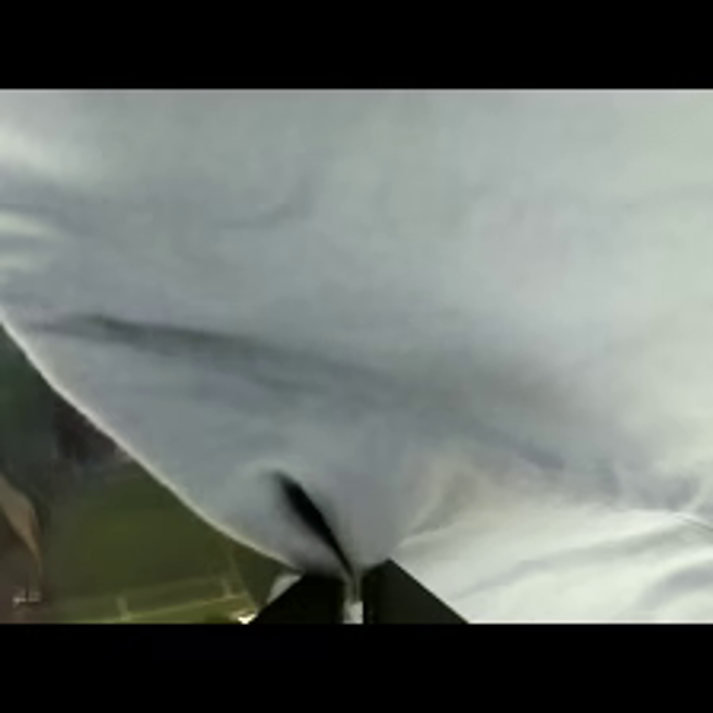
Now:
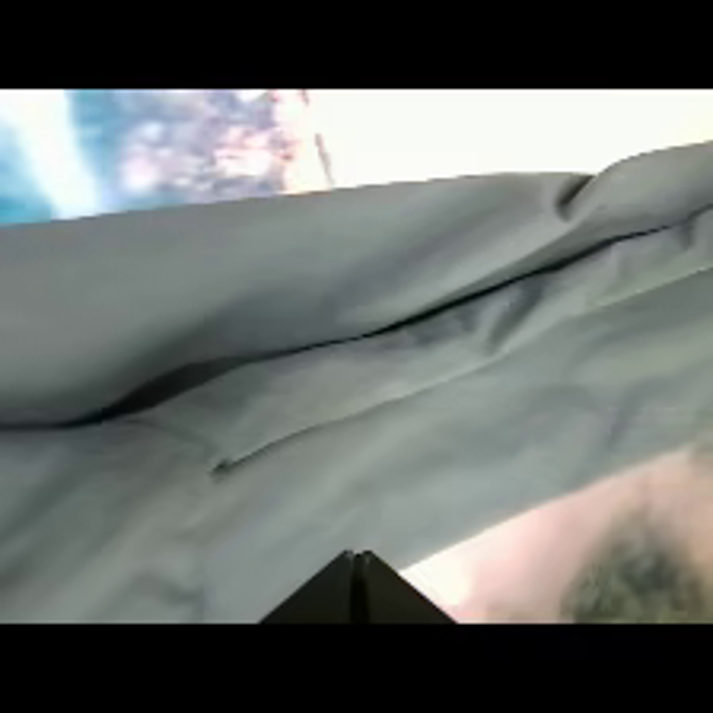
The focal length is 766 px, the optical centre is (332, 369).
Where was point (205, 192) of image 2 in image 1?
out of view
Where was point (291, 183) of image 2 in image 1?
out of view
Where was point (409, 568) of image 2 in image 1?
out of view
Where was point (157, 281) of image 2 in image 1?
out of view
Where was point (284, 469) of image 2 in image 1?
out of view
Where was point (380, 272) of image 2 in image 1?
out of view
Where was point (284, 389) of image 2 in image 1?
out of view
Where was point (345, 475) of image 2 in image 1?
out of view
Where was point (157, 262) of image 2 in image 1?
out of view
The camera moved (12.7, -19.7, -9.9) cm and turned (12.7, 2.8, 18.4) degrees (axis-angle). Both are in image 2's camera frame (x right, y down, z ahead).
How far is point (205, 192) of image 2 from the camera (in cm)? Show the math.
In image 1: out of view, so can't triangulate
Estimated depth ≈ 27.3 cm
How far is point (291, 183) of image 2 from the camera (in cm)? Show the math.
In image 1: out of view, so can't triangulate
Estimated depth ≈ 29.0 cm
